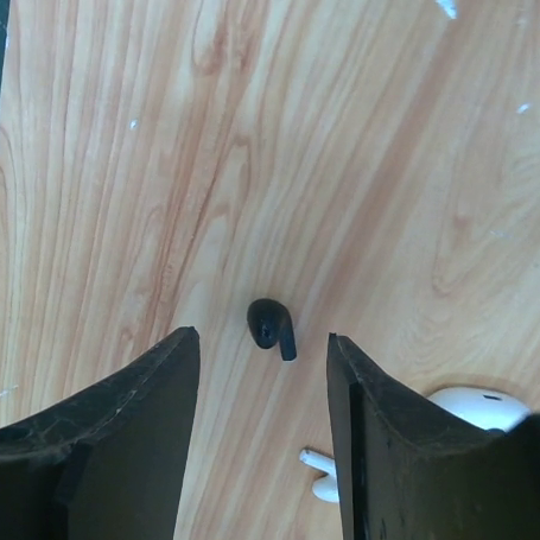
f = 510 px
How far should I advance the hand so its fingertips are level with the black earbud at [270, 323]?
Still 2.8 centimeters.

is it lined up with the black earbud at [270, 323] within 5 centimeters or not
Yes

